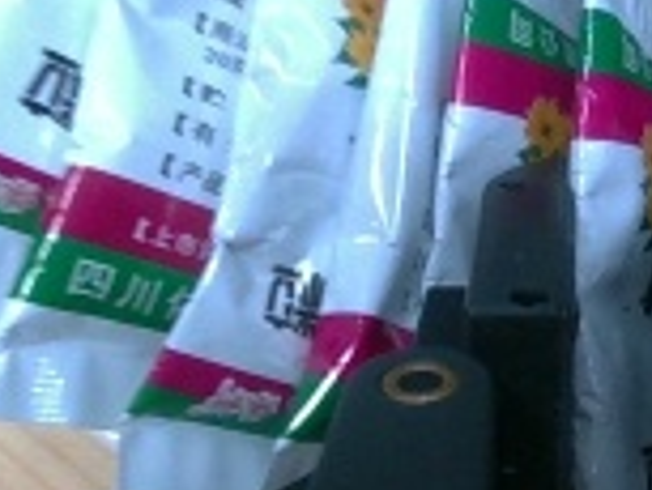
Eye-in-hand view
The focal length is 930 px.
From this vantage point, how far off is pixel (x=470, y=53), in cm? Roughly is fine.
10 centimetres.
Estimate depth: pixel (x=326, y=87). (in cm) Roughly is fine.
10 centimetres.
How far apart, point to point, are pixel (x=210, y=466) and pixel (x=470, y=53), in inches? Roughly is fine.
2 inches.
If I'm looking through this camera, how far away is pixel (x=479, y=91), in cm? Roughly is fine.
10 centimetres.
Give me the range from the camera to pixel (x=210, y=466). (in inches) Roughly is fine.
4 inches.
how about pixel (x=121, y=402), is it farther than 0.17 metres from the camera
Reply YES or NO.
NO.
